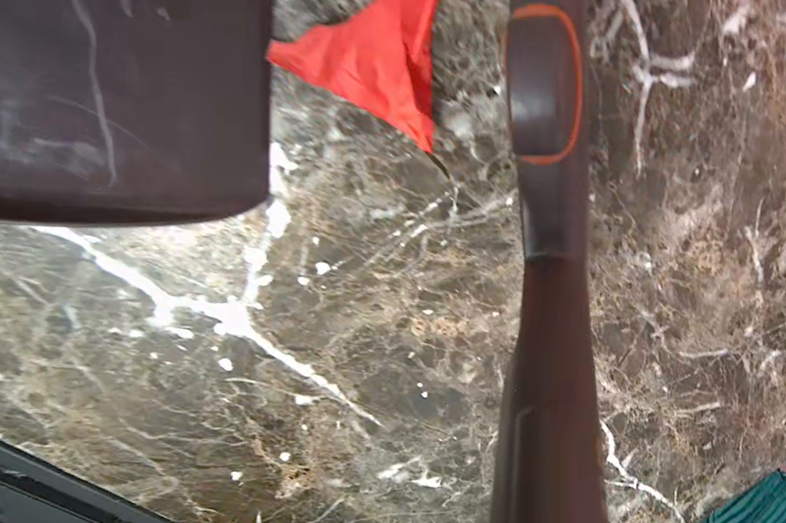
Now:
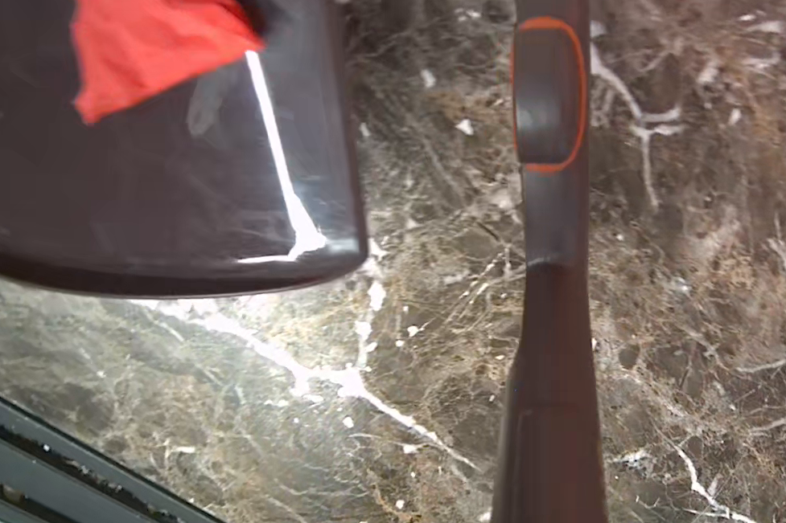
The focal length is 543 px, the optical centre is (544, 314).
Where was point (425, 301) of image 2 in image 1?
[342, 235]
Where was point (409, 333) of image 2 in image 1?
[318, 271]
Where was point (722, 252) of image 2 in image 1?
[696, 233]
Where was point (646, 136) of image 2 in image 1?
[648, 83]
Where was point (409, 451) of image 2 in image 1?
[303, 403]
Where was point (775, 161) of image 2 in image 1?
[775, 143]
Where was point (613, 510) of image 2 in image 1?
hidden
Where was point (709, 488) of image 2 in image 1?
[623, 460]
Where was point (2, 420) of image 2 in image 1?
out of view
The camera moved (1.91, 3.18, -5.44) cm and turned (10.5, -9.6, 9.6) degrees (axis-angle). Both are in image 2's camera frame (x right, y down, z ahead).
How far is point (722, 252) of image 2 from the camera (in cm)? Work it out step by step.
In image 1: (696, 233)
Lens distortion: small
Corrected for the turn = (696, 233) rotated by (-10.5, 9.6, -9.6) degrees = (788, 298)
Parallax in x = 788 - 722 = 66 px
Pixels from centre = 788 - 544 = 244 px
Depth = (focal length * move right - pixels from centre * move ahead) / parallax = (543 * 1.91 - 244 * (-5.44)) / 66 = (1037.13 - (-1327.36)) / 66 = 2364.49 / 66 = 35.8 cm
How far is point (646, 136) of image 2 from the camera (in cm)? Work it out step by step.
In image 1: (648, 83)
Lens distortion: small, but non-square pixels can throw off triangulation
Depth by eye ≈ 31.7 cm
